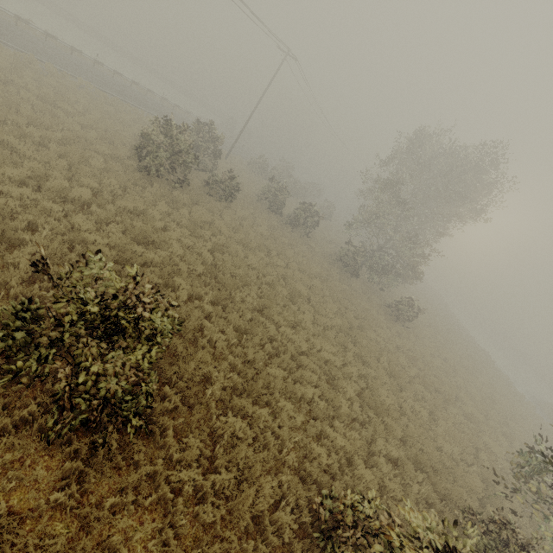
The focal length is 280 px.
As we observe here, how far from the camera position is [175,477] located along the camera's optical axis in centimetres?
493

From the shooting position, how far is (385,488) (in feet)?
26.2

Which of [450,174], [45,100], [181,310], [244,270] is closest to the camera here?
[181,310]

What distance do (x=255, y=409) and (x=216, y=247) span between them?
7.76 metres

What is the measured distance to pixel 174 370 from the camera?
6594 millimetres

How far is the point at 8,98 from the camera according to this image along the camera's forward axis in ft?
40.3

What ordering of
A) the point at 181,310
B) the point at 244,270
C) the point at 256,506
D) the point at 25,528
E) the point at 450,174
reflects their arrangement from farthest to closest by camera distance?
the point at 450,174, the point at 244,270, the point at 181,310, the point at 256,506, the point at 25,528

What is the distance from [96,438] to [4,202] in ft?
22.1

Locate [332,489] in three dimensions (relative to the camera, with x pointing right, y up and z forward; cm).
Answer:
(117, -448, 582)

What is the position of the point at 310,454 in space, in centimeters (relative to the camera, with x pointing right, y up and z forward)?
(89, -463, 717)

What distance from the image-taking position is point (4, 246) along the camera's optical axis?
652 centimetres

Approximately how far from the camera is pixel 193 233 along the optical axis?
12.8 meters

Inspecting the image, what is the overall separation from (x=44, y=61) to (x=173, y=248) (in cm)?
2054

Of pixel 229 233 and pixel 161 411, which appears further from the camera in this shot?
pixel 229 233

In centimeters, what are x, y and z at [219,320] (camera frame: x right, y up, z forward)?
(-183, -144, 892)

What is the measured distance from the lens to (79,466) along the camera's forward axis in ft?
14.3

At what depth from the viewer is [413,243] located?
71.6 ft

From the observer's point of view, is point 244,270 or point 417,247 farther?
point 417,247

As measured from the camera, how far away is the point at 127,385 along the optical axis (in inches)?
157

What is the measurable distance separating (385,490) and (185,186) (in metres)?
17.2

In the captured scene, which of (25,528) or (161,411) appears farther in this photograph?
(161,411)

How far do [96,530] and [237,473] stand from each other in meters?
2.42
